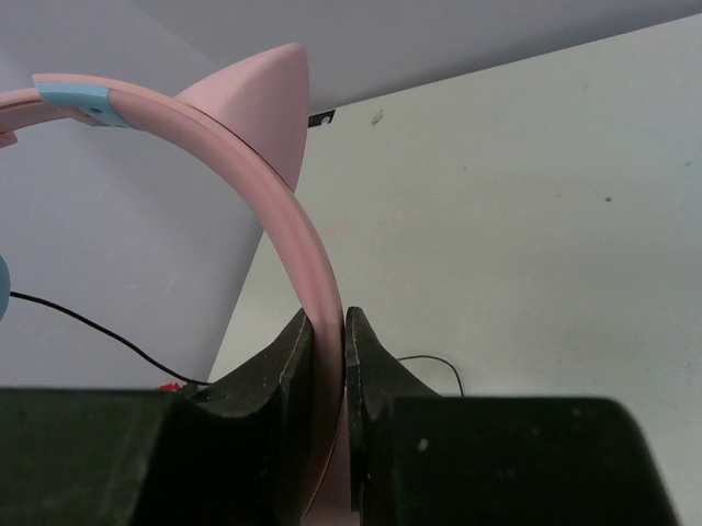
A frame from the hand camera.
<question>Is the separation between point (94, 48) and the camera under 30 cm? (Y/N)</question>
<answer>N</answer>
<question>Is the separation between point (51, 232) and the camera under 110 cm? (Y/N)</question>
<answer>Y</answer>
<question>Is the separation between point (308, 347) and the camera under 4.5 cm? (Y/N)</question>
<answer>N</answer>
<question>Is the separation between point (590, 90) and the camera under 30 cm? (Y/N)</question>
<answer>N</answer>
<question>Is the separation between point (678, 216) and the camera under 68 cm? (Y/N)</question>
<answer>Y</answer>
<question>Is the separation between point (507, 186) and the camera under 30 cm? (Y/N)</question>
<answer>N</answer>
